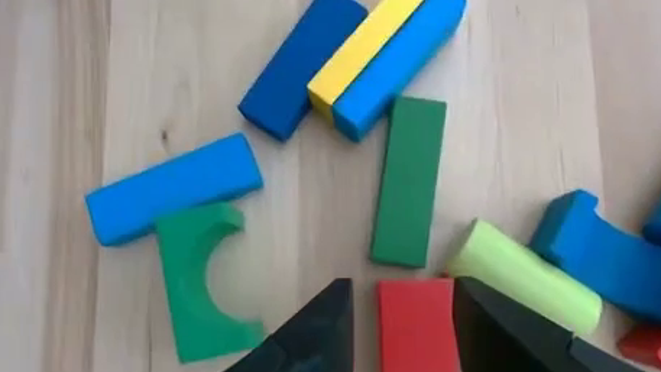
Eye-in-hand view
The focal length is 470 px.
Prompt: From the camera's view, which side of the green block @ (x=418, y=115) faces away from the blue block @ (x=213, y=174), left or right, so a sideways reach there won't hit the blue block @ (x=213, y=174)?
[1] right
[2] left
Response: 1

Prompt: Is the green block @ (x=418, y=115)'s center x pixel coordinate greater than the blue block @ (x=213, y=174)'s?
[1] yes
[2] no
Response: 1

